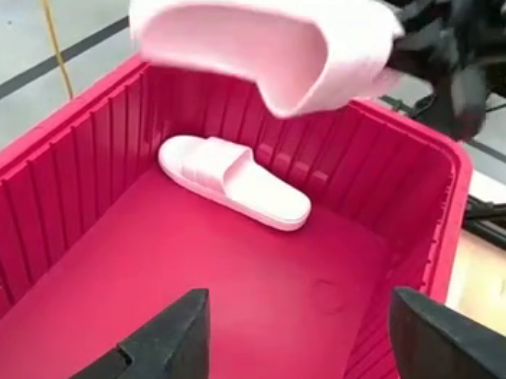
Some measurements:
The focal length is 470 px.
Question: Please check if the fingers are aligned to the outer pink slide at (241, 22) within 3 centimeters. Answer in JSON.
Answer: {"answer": false}

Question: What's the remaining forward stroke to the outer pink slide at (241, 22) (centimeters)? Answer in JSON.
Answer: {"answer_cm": 28.0}

